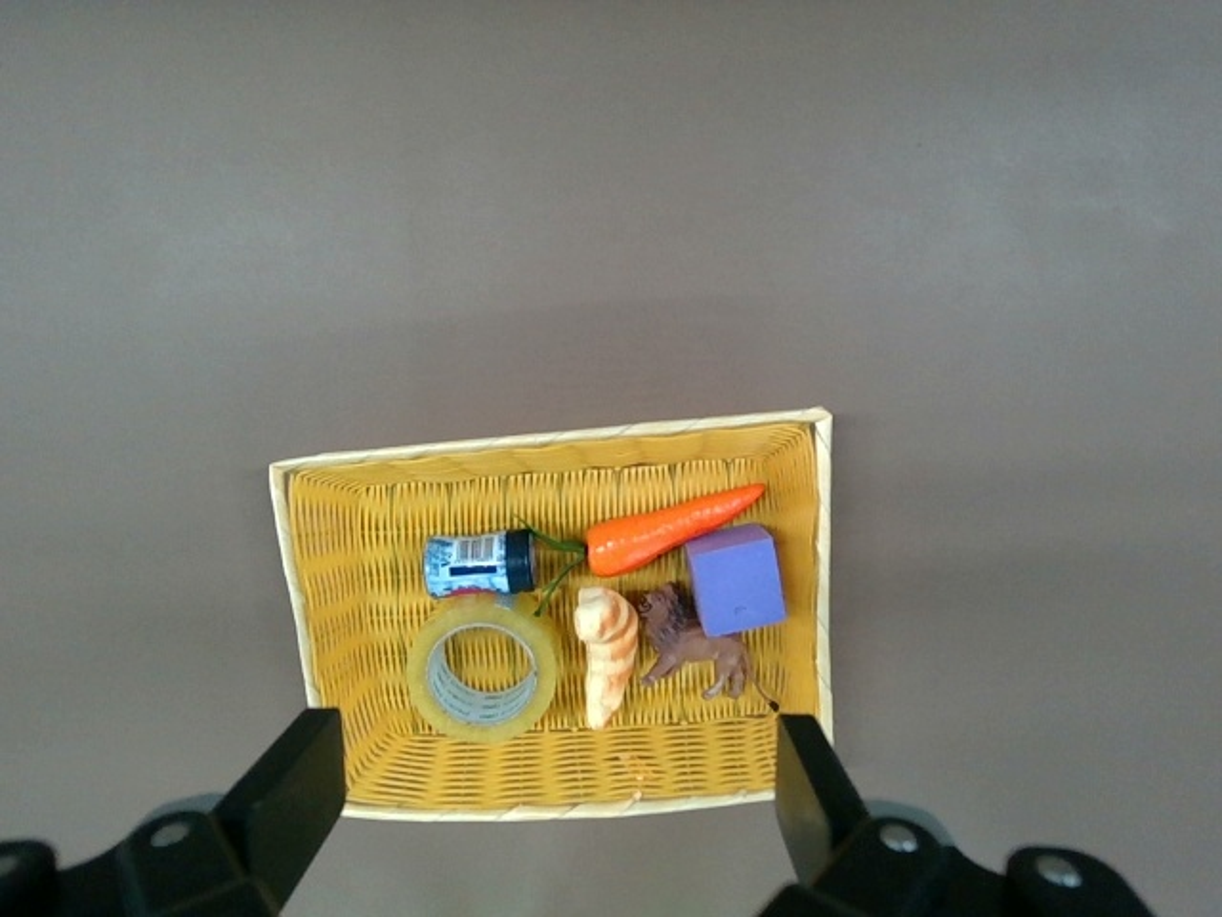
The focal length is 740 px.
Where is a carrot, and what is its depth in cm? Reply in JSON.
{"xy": [625, 543], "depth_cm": 54.8}
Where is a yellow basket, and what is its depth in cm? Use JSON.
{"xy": [358, 514], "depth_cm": 57.3}
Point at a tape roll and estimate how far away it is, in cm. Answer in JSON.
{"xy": [472, 715], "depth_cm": 56.4}
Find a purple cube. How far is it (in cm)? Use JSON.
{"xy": [732, 562], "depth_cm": 52.2}
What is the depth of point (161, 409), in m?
0.563
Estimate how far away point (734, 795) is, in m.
0.544
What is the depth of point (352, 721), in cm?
57.9
